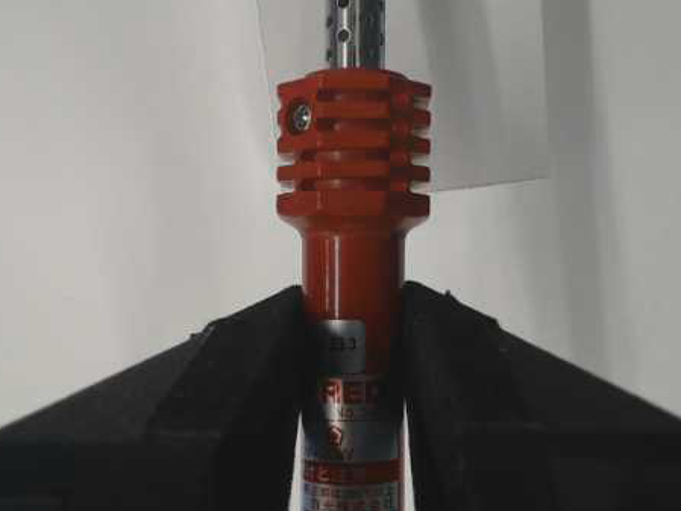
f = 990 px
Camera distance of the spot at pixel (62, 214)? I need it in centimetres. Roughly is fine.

22 centimetres

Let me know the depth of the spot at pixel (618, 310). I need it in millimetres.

223 millimetres

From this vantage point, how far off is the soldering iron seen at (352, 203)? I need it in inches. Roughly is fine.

6 inches

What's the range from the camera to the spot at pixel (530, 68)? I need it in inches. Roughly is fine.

8 inches

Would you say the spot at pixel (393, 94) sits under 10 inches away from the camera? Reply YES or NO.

YES

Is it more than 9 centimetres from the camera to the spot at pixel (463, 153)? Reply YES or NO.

YES

